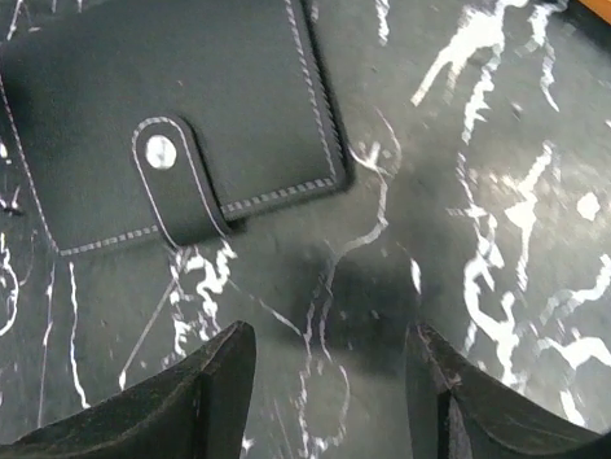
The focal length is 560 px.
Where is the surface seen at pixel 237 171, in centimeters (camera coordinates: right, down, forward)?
(-2.0, -1.7, 17.6)

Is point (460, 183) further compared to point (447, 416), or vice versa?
point (460, 183)

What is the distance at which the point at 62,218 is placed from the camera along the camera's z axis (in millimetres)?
193

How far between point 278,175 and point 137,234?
5.1 centimetres

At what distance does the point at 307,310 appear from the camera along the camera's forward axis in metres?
0.195

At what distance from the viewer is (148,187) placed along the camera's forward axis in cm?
18.0

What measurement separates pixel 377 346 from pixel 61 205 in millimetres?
115

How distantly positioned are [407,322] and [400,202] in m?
0.040

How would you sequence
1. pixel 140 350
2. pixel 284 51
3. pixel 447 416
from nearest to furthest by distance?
pixel 447 416, pixel 284 51, pixel 140 350

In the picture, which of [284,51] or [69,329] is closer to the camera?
[284,51]

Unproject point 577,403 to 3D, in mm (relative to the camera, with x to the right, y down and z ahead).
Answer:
(92, 58, 177)

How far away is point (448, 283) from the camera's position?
184 mm

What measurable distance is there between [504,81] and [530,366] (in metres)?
0.094

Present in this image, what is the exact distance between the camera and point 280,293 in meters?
0.197

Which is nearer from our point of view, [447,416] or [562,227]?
[447,416]

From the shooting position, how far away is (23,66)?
0.191 metres

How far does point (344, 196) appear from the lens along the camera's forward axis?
18.9 centimetres

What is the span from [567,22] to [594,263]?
76 mm

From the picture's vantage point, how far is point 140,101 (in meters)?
0.181

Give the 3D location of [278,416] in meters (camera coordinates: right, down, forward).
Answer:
(-0.009, 0.068, 0.201)

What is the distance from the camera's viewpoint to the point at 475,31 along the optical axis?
17.6cm

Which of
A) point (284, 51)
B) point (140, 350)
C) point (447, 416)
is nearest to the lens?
point (447, 416)

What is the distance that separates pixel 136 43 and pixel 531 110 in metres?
0.125
